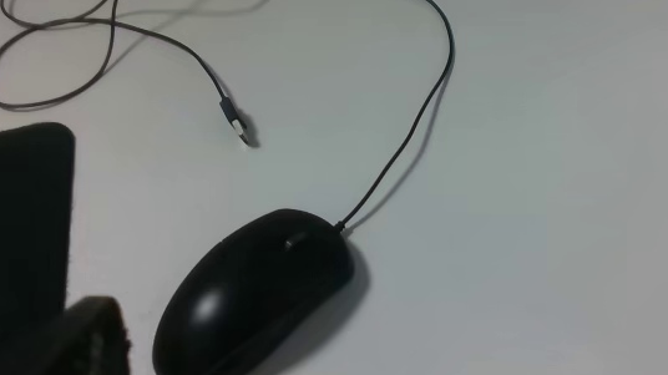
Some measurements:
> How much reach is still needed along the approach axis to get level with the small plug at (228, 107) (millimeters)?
355
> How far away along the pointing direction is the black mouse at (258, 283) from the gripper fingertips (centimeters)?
22.1
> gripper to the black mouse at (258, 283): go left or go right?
left
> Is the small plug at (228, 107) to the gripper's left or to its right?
left
